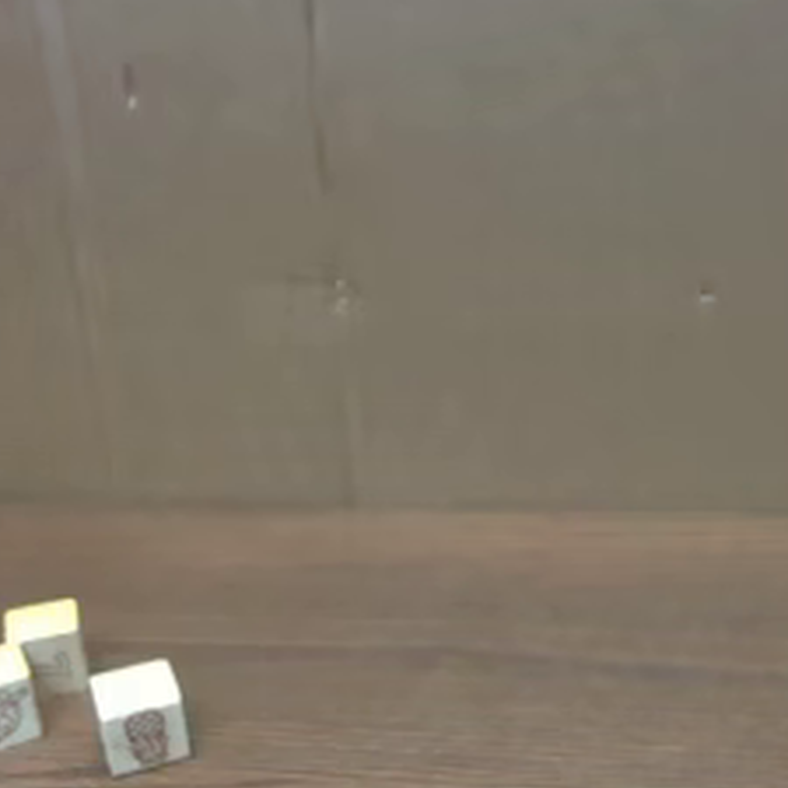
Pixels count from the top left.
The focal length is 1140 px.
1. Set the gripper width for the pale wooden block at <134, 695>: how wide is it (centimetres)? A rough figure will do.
The pale wooden block at <134, 695>: about 3 cm.
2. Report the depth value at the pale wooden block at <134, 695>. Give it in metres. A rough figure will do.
The depth is 0.43 m.
